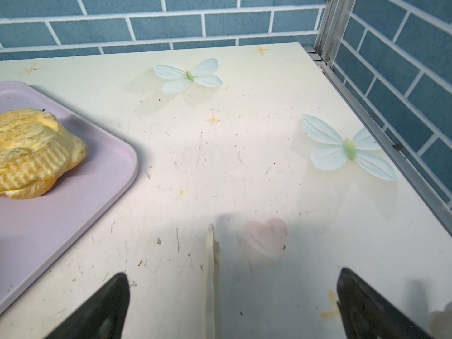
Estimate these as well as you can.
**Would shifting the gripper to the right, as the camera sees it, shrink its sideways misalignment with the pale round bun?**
no

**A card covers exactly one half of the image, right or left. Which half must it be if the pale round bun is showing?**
right

